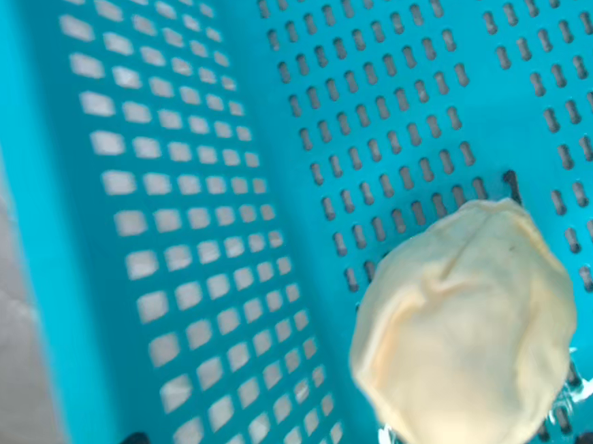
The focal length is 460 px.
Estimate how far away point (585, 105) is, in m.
0.187
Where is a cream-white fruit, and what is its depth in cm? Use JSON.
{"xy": [466, 326], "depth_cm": 12.9}
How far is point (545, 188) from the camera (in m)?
0.188
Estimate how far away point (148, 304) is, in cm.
11.9
